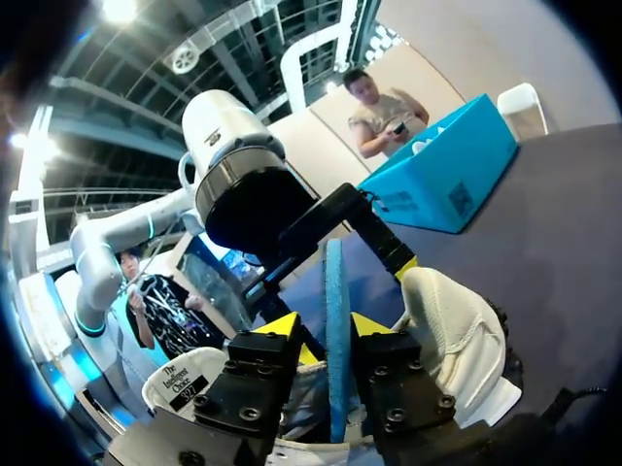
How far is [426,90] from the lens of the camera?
1.625m

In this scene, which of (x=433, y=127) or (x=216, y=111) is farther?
(x=433, y=127)

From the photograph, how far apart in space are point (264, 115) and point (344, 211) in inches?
245.73

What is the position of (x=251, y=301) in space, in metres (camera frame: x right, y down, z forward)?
(-0.063, 0.054, 0.161)

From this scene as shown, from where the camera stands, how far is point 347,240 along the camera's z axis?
0.785 metres

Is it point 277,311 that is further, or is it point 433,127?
point 433,127

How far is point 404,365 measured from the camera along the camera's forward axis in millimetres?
67

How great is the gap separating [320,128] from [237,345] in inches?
89.60

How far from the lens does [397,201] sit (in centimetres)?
40.5

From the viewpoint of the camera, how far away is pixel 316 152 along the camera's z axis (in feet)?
6.359

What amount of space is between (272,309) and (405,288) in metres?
0.109

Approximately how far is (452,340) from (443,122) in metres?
0.572

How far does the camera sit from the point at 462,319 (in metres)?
0.070

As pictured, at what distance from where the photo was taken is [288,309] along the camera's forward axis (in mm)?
162

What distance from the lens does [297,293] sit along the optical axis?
0.696 m

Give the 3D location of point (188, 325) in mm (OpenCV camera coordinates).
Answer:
(-804, 512, 928)

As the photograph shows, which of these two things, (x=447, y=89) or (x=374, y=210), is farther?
(x=447, y=89)

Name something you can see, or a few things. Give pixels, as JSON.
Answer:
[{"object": "insole", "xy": [334, 282]}]
